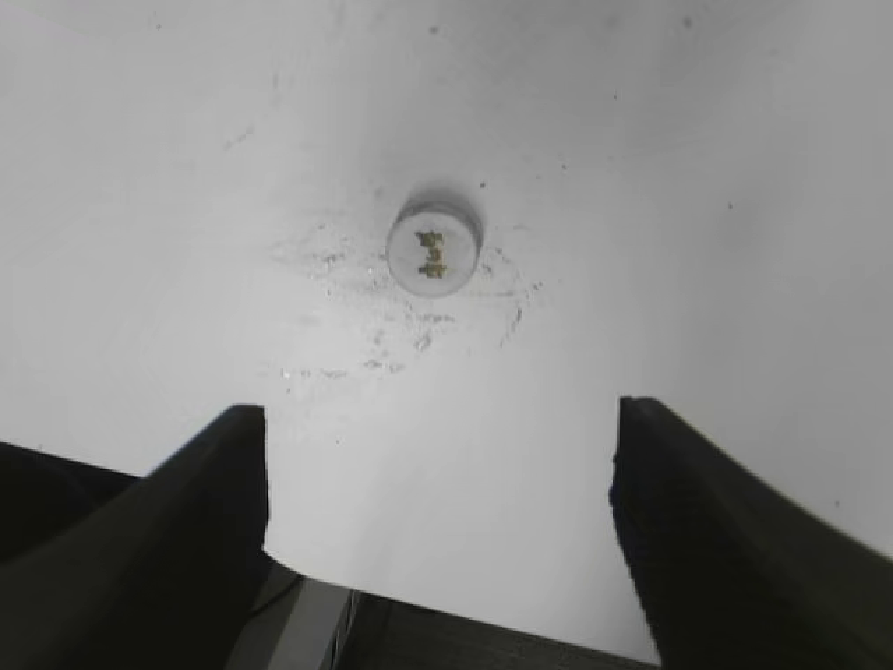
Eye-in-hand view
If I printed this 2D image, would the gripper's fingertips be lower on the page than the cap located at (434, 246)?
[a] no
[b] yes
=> b
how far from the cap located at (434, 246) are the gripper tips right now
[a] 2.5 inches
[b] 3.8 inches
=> b
